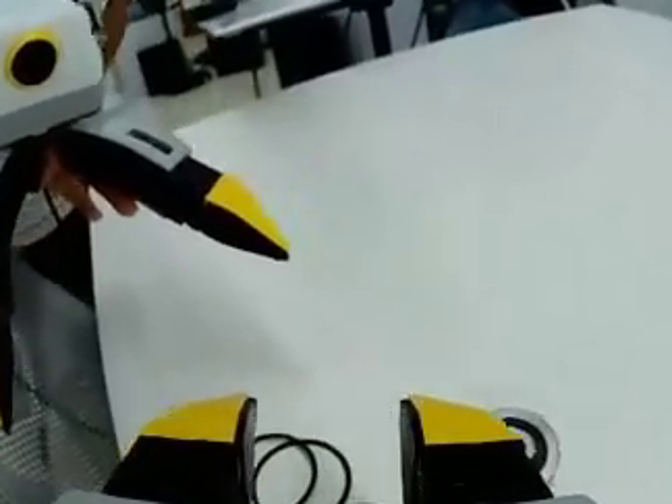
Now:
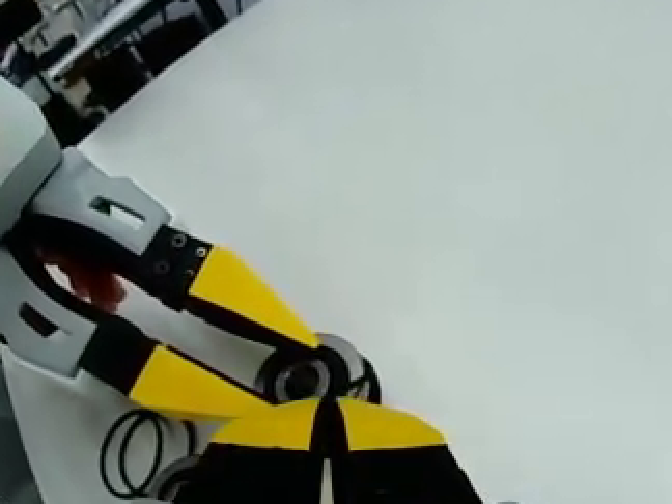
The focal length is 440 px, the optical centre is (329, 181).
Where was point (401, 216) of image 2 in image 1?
[579, 331]
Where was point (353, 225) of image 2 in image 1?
[537, 324]
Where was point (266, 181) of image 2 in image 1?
[452, 247]
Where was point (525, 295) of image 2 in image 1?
[662, 430]
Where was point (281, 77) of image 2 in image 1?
[464, 139]
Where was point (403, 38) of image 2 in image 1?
[587, 149]
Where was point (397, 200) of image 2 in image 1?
[577, 314]
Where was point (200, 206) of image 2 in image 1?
[375, 244]
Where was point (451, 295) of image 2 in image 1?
[609, 414]
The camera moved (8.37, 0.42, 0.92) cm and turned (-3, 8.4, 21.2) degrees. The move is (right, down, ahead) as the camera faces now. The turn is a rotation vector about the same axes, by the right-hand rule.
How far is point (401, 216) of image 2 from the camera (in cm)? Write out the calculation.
In image 1: (579, 331)
Lens distortion: too large to triangulate
Depth by eye ≈ 20.2 cm
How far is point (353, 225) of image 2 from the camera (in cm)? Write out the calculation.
In image 1: (537, 324)
Lens distortion: too large to triangulate
Depth by eye ≈ 21.1 cm
